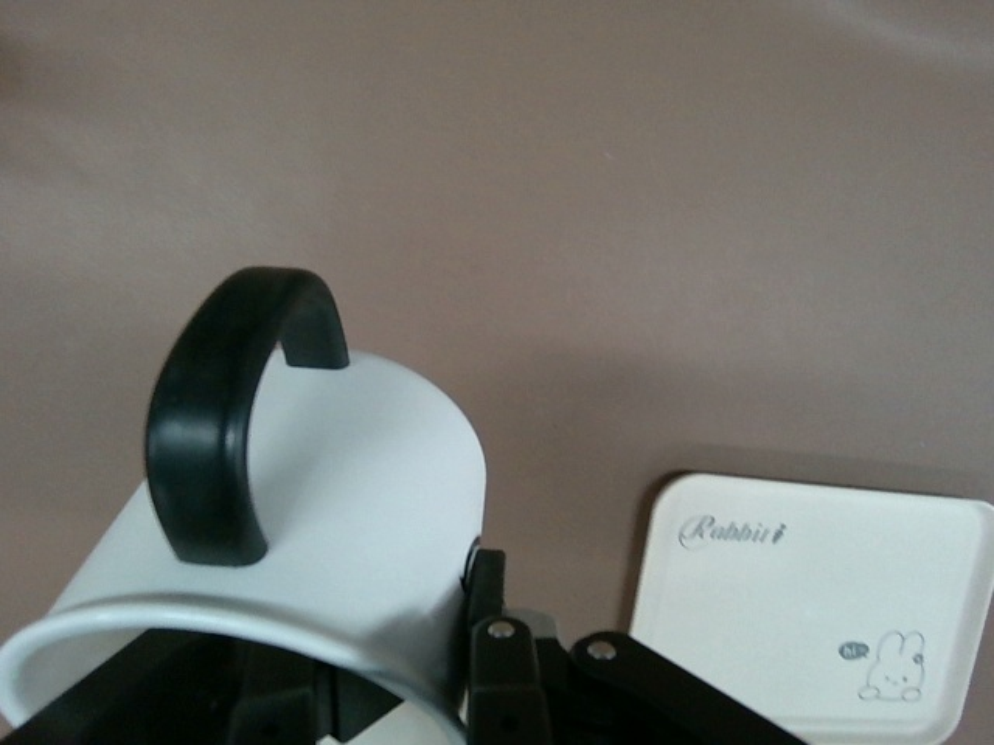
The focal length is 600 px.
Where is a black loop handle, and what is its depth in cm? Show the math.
Position in the image: (264, 306)
Edges: (174, 551), (297, 270)
Span in pixels = sqrt((297 - 174)^2 + (551 - 270)^2) = 307 px
Physical span: about 5.5 cm
Depth = focal length * physical span / span in pixels = 600 * 5.5 / 307 = 10.7 cm
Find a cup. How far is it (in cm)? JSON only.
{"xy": [305, 512], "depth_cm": 11.7}
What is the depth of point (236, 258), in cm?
38.4
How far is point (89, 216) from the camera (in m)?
0.369
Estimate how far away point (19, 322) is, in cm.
37.1
